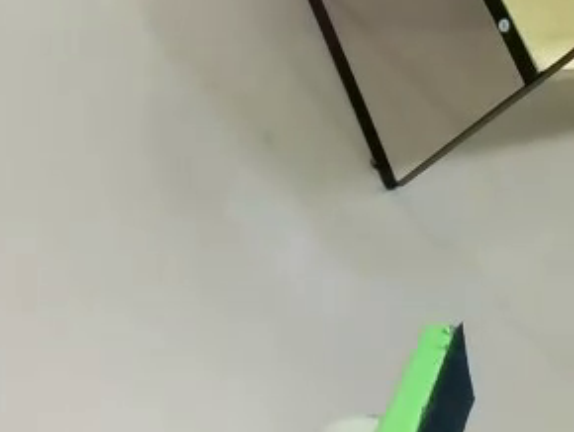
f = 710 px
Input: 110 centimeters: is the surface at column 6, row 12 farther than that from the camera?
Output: no
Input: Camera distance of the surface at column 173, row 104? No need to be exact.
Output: roughly 51 centimeters
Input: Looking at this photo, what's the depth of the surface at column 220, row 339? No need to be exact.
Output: roughly 46 centimeters
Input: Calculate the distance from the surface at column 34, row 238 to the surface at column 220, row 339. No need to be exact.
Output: roughly 14 centimeters
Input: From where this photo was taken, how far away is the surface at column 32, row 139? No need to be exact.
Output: roughly 43 centimeters
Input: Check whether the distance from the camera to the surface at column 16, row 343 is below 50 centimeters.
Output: yes
